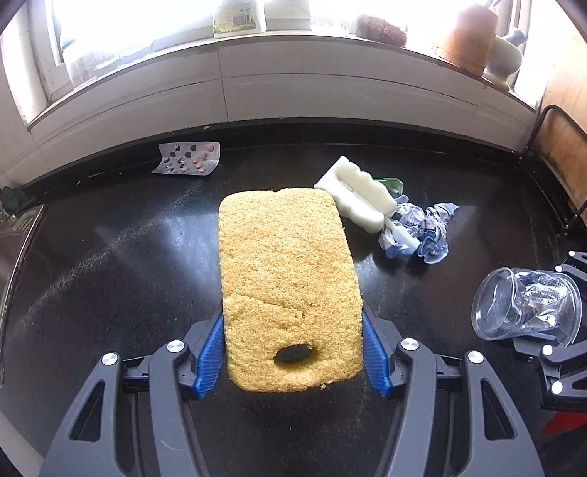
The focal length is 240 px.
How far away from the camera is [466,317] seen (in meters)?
0.20

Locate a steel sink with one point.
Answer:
(0, 282)

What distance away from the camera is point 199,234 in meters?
0.25

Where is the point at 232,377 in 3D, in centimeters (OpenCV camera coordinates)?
(-2.6, 5.9, 8.6)

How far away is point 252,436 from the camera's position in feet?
0.46

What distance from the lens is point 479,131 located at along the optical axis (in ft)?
1.10

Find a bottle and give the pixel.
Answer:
[239, 12]

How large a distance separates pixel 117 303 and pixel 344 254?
0.24 metres

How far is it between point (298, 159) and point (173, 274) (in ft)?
0.75

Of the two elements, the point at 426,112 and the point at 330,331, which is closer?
the point at 330,331

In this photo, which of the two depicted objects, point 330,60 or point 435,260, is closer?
point 435,260

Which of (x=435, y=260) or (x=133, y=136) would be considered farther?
(x=133, y=136)

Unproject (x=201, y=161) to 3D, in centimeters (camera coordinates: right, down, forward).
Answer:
(-14.0, -11.7, 32.9)

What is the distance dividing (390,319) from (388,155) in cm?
26.7

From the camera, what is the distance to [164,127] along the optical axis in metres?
0.31

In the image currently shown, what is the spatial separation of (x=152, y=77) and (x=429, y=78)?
42.1cm

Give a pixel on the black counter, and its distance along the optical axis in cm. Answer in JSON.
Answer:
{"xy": [115, 259], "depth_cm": 22.9}

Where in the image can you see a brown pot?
[464, 36]

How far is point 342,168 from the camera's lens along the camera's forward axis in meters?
0.24

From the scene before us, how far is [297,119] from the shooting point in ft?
1.08

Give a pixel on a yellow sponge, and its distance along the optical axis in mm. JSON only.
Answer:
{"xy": [287, 282], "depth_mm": 104}

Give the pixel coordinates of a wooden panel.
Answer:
(567, 143)

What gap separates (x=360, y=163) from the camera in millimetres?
332
